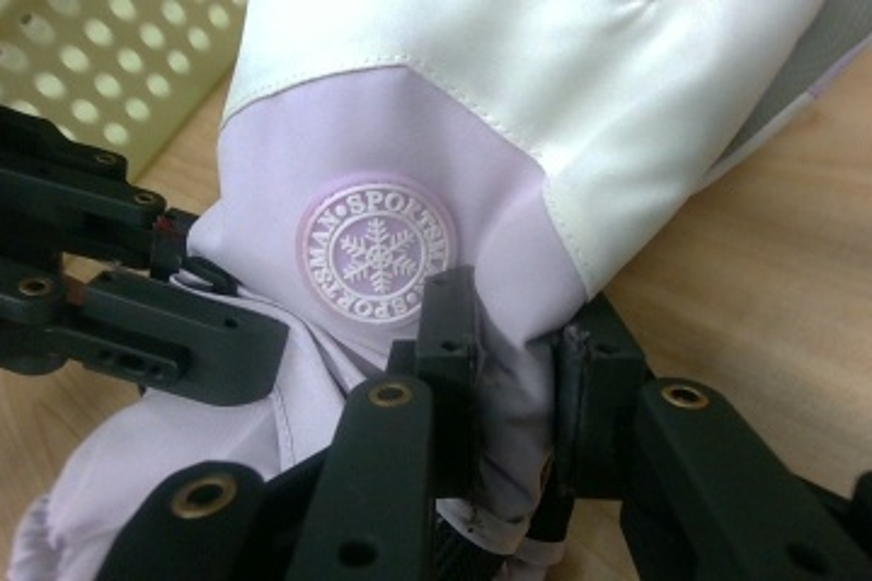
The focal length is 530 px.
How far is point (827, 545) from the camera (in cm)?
4.6
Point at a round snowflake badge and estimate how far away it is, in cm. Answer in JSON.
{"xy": [374, 245], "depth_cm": 9.1}
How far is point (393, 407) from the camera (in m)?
0.068
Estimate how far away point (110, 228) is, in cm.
14.1
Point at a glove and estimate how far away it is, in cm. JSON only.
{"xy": [492, 136], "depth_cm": 8.4}
